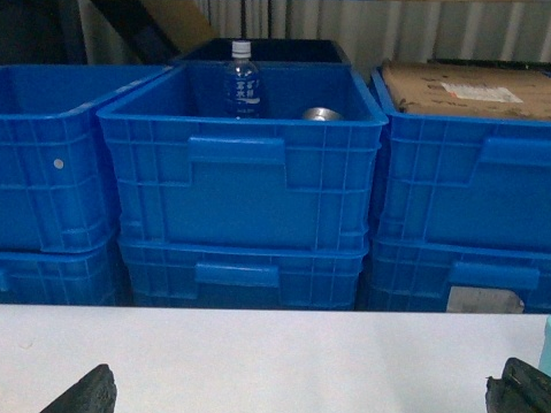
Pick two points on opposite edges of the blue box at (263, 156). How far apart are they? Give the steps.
Actual size ≈ 29.7 cm
Opposite edges: (112, 153), (374, 159)
Size in pixels = √((374 - 112)² + (159 - 153)²) = 262 px
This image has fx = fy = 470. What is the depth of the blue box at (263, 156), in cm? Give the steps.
Depth = focal length · actual size / size in pixels = 470 · 29.7 / 262 = 53.3 cm
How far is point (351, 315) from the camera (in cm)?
55.3
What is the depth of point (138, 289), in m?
0.63
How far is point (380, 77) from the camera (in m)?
0.74
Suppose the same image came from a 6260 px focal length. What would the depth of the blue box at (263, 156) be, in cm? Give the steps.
Depth = focal length · actual size / size in pixels = 6260 · 29.7 / 262 = 709.6 cm
